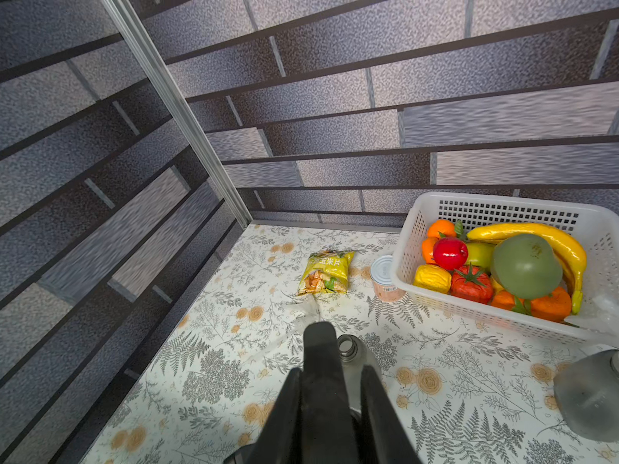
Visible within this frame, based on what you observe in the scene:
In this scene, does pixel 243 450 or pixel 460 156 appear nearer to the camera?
pixel 243 450

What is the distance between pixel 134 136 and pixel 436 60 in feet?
2.19

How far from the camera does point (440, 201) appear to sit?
0.59m

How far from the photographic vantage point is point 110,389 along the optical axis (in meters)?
0.63

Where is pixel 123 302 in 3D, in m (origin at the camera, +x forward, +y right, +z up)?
(0.642, -0.431, -0.153)

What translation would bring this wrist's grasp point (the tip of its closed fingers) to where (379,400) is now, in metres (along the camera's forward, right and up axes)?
(-0.020, 0.013, 0.005)

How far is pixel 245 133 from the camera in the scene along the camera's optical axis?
0.72 m

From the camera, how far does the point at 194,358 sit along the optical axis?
618 mm

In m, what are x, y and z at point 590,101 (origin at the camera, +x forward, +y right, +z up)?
(0.392, 0.465, 0.201)

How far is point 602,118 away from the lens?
0.40m

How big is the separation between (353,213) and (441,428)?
20.09 inches

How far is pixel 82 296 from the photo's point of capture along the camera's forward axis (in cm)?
57.3

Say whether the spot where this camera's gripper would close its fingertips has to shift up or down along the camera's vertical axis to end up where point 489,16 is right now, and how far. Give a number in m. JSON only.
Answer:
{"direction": "up", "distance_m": 0.364}

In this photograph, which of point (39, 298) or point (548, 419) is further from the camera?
point (39, 298)

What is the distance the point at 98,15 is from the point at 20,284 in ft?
1.68

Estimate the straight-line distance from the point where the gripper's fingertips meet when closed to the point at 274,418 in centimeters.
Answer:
2.9

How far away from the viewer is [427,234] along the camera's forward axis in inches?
23.28

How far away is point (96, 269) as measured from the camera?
0.59m

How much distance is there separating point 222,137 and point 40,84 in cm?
34.5

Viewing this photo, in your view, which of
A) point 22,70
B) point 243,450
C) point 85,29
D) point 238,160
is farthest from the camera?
point 238,160

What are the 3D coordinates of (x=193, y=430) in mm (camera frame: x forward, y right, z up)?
(510, -217, -353)

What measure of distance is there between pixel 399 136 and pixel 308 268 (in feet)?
1.17

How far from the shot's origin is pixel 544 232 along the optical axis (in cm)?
43.2

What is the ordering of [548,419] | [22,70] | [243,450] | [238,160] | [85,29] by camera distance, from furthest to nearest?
[238,160] > [85,29] > [22,70] > [548,419] > [243,450]

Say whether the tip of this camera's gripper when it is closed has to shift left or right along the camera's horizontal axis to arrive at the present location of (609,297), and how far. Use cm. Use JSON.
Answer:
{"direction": "right", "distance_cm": 30.9}

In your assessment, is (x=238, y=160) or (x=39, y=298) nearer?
(x=39, y=298)

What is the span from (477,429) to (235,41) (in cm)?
79.3
